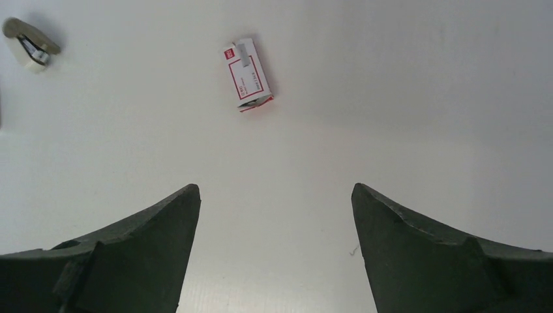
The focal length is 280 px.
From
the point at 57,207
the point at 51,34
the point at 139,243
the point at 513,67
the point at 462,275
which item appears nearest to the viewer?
the point at 462,275

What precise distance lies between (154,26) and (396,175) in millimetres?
319

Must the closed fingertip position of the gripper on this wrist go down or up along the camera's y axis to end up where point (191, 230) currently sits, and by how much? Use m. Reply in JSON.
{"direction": "down", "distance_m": 0.018}

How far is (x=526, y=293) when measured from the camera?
1.96 inches

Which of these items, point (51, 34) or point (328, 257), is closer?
point (328, 257)

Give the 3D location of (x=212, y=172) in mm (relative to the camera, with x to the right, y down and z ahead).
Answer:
(-72, 17, 303)

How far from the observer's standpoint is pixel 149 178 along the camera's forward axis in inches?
12.42

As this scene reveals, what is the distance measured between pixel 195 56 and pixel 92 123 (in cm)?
15.0

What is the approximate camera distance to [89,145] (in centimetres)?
33.2

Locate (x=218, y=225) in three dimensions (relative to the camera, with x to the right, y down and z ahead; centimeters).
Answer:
(-6.5, 7.3, 29.7)

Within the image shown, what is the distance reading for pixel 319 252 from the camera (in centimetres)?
27.8

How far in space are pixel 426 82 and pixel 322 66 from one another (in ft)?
0.34

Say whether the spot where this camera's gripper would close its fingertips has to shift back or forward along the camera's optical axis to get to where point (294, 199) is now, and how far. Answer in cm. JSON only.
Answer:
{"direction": "forward", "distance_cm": 13.7}

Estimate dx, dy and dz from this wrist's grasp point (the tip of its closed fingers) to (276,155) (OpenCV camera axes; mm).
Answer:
(0, -18, 143)

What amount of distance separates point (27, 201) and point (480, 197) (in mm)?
502

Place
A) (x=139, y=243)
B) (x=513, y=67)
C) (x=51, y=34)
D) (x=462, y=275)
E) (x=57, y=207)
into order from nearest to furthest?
(x=462, y=275) < (x=139, y=243) < (x=513, y=67) < (x=57, y=207) < (x=51, y=34)

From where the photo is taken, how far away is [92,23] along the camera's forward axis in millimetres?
346

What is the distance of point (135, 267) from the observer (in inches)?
3.18

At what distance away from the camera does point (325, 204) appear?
0.28m

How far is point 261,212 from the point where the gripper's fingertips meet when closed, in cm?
14.8

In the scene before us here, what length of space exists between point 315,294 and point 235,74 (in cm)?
24.0

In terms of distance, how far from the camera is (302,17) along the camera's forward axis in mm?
301

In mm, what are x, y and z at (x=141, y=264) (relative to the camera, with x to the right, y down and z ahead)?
(-42, 33, 85)

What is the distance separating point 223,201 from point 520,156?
28.9cm

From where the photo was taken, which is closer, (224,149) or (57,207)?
(224,149)

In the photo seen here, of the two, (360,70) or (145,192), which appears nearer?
(360,70)

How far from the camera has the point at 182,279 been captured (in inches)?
4.88
